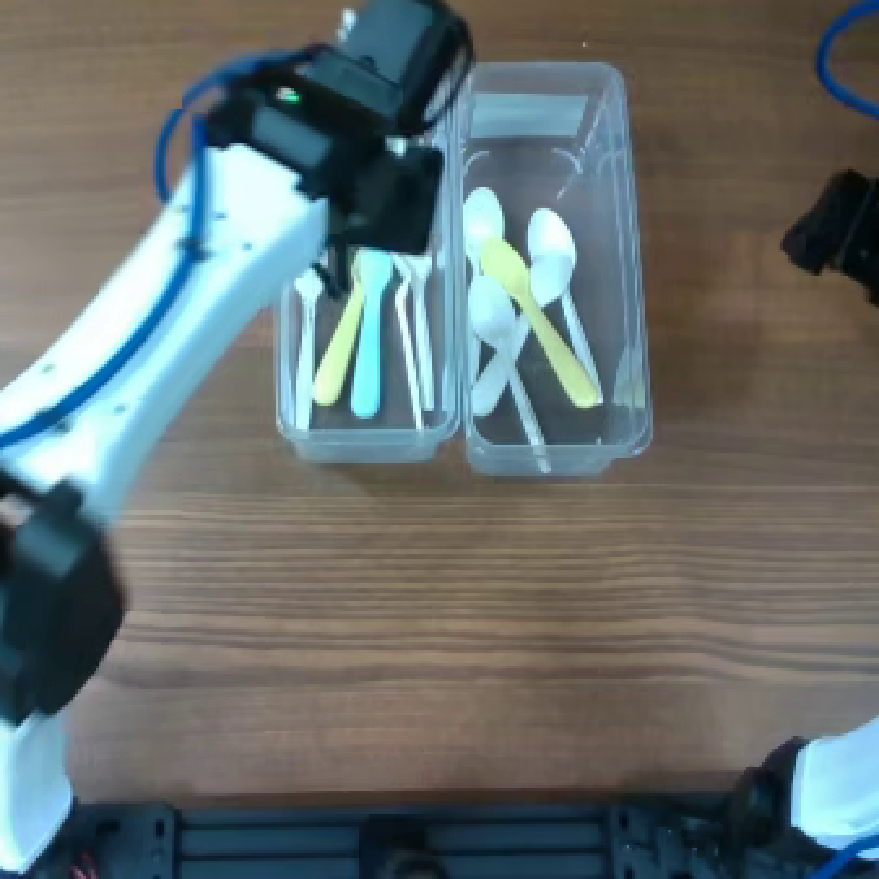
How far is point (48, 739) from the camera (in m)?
0.61
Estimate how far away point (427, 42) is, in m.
0.61
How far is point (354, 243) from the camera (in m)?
0.73
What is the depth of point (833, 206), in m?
0.77
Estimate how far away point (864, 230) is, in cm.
75.5
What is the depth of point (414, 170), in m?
0.72
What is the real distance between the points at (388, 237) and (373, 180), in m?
0.16
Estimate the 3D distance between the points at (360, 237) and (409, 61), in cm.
14.6
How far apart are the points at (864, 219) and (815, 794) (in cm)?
35.4
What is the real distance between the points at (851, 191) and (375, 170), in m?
0.38
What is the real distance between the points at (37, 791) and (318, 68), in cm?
40.9
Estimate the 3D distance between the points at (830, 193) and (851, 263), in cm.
5.4
